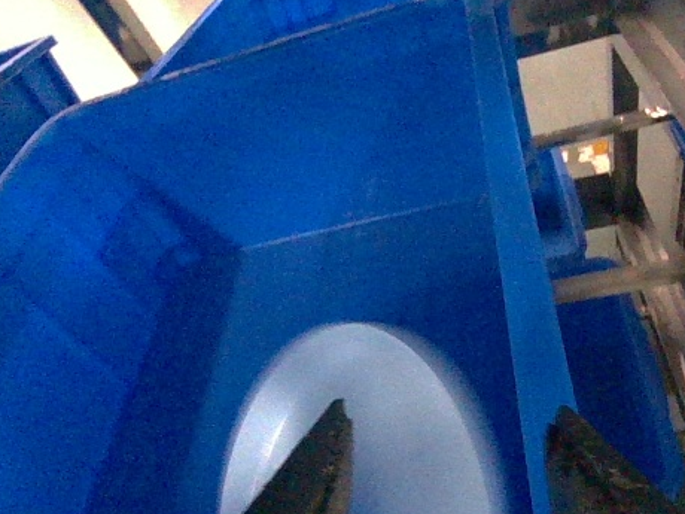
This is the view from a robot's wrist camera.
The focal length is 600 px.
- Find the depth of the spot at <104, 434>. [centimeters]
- 43.9 cm
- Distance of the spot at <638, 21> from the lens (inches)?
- 27.5 in
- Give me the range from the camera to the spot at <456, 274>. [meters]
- 0.423 m
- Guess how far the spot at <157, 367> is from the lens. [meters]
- 0.481 m
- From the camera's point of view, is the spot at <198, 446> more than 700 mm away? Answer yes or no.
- No
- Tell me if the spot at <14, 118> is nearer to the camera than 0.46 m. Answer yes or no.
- No
